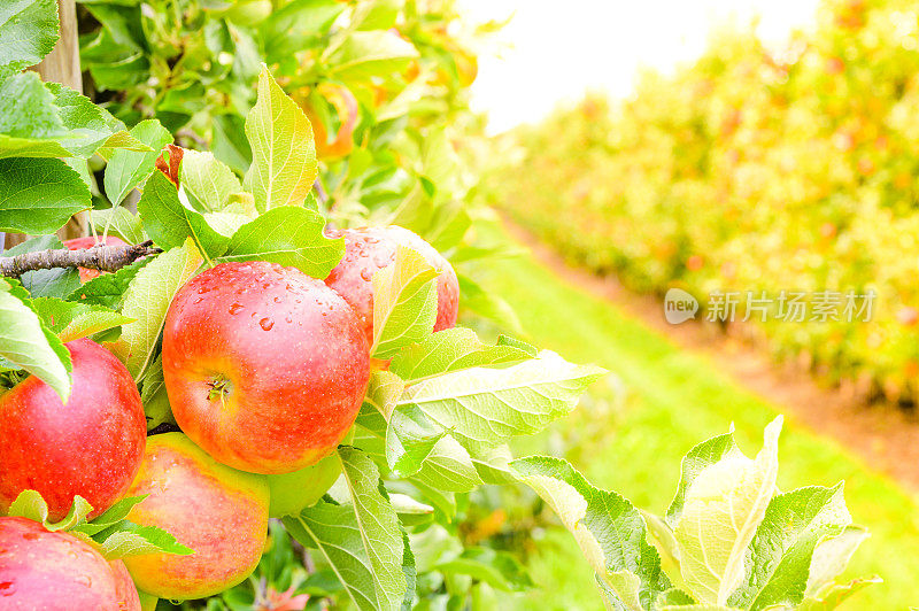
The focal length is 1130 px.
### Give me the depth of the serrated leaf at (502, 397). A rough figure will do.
42 cm

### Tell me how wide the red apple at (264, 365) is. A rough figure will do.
8 cm

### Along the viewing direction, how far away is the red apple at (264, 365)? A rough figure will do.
39 cm

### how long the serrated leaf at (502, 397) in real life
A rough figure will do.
8 cm

